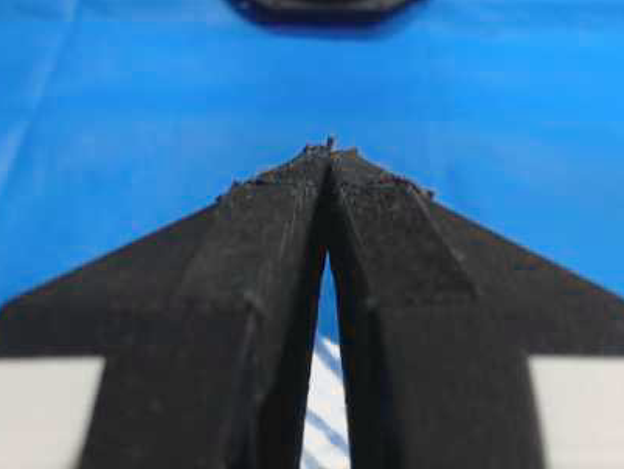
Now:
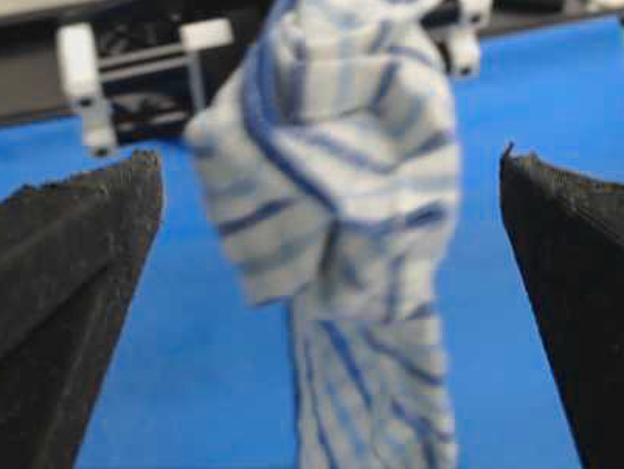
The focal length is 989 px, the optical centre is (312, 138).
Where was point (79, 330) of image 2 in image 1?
on the gripper
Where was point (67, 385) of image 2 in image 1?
on the gripper
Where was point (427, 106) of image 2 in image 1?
moved
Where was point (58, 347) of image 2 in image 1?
on the gripper
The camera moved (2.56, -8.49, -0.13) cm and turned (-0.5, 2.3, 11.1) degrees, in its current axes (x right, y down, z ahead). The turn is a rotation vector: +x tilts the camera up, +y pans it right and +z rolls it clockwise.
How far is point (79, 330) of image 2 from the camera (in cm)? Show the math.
Match in image 1: it moves with the camera, so can't triangulate
Depth ≈ 13.8 cm
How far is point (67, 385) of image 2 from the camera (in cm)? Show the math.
Match in image 1: it moves with the camera, so can't triangulate
Depth ≈ 13.1 cm
